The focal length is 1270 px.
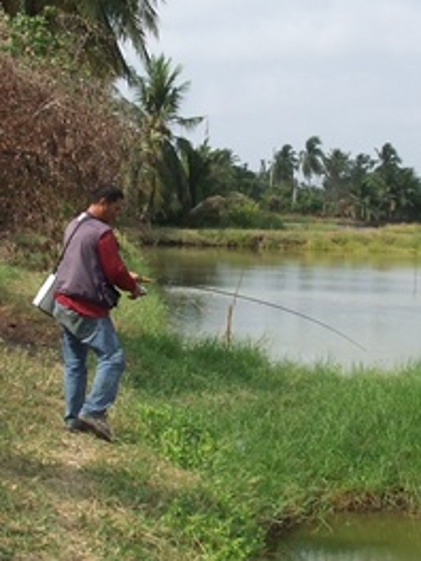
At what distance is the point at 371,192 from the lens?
78118mm

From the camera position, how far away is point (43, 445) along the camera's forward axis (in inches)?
289

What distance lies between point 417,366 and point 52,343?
374 centimetres

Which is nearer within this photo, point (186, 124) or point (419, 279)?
point (419, 279)

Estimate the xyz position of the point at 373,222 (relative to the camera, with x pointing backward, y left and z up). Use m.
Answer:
(-78.17, -9.88, 3.58)

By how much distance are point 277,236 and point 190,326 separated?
36.0m

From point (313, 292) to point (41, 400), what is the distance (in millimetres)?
23572

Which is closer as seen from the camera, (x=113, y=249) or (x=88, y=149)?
(x=113, y=249)

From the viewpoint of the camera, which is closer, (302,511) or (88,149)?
(302,511)

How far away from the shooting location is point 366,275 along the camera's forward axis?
41.2 metres

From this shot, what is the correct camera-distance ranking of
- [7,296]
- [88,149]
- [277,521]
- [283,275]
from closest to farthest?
1. [277,521]
2. [88,149]
3. [7,296]
4. [283,275]

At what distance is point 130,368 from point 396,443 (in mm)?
2571

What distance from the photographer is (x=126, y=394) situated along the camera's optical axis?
10.1m

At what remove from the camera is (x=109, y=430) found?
26.2ft

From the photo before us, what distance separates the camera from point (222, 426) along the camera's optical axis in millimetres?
9647

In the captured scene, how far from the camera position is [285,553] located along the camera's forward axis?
818cm

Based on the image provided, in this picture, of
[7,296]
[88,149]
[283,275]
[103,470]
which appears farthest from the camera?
[283,275]

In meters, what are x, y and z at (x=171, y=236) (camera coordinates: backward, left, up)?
(-54.34, 1.69, 1.87)

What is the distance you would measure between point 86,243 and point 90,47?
13.0 metres

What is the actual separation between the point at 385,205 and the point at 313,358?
203ft

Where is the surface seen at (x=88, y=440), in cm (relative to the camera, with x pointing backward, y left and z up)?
(-784, 75, -99)

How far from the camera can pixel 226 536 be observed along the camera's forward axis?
6.63 metres

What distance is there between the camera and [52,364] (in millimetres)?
10477
